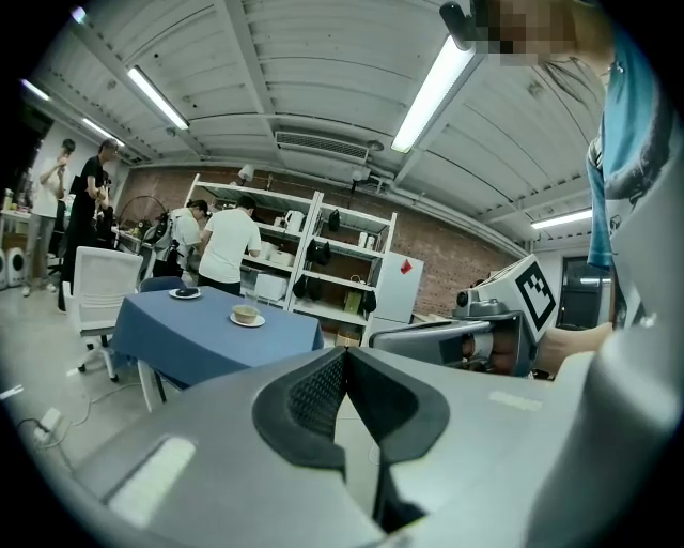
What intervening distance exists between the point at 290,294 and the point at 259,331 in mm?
1214

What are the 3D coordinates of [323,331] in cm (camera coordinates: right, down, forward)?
(-29.9, 91.7, 228.8)

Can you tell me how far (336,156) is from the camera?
6.289 ft

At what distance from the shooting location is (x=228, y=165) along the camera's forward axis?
226.6 centimetres

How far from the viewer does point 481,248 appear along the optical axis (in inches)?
106.29

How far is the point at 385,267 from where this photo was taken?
6.074 ft

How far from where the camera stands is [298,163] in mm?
2091

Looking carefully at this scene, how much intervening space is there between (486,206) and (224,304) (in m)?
3.727

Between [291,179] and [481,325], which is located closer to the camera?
[481,325]

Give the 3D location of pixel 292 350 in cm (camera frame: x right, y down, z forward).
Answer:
(-17.8, 28.3, 51.3)

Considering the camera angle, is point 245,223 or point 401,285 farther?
point 401,285

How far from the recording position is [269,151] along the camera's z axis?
2.291 metres

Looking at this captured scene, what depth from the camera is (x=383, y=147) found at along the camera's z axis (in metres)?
1.400

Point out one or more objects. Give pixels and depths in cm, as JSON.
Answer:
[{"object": "bowl", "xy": [247, 315], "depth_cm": 57.9}]

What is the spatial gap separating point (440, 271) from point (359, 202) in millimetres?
1840

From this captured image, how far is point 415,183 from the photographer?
2.374 m

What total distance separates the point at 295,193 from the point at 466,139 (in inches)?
97.99

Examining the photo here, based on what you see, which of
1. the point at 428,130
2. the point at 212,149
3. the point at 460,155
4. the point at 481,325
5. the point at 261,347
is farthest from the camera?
the point at 212,149
